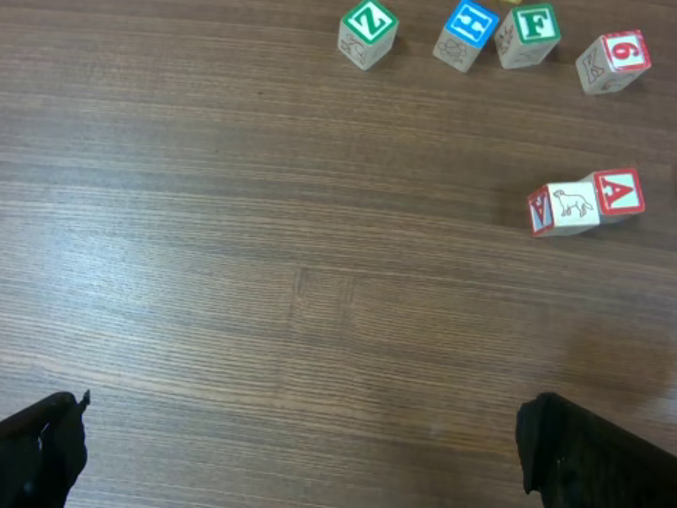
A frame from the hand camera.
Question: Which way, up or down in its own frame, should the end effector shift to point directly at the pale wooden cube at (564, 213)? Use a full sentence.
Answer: For pointing at the pale wooden cube at (564, 213), the required vertical shift in the tool frame is down.

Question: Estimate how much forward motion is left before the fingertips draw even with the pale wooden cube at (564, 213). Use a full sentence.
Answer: Moving straight along its axis, the tool tip reaches the level of the pale wooden cube at (564, 213) after 20.1 centimeters.

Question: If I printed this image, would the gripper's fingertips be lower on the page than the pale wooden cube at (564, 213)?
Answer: Yes.

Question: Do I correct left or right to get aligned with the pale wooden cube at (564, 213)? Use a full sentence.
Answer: The side of the gripper that the pale wooden cube at (564, 213) is on is the right.

